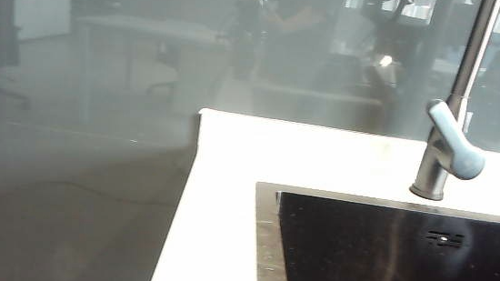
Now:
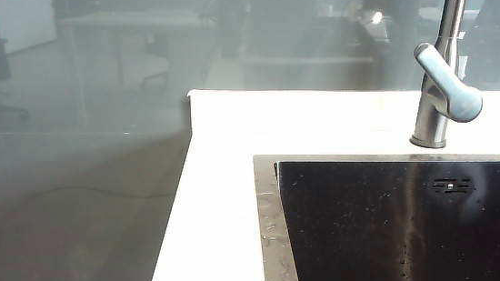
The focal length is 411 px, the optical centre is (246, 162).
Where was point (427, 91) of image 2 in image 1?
[432, 144]
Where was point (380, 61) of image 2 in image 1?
[390, 107]
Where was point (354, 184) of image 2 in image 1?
[350, 224]
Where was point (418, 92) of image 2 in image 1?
[424, 143]
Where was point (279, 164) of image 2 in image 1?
[281, 193]
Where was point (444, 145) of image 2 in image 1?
[441, 199]
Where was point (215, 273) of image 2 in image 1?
out of view
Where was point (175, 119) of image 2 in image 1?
[181, 133]
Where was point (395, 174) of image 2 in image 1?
[391, 220]
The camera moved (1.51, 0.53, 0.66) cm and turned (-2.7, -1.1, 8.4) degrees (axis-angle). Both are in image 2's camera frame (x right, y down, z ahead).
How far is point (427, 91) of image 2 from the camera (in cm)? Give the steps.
In image 1: (432, 144)
Lens distortion: small
With the camera's turn undone = (432, 144) rotated by (2.7, 1.1, -8.4) degrees = (436, 96)
Parallax in x = 436 - 427 = 9 px, too small to triangulate
Estimated depth: about 52.7 cm
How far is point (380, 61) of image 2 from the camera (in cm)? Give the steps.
In image 1: (390, 107)
Lens distortion: small
With the camera's turn undone = (390, 107) rotated by (2.7, 1.1, -8.4) degrees = (389, 65)
Parallax in x = 389 - 380 = 9 px, too small to triangulate
Estimated depth: about 60.4 cm
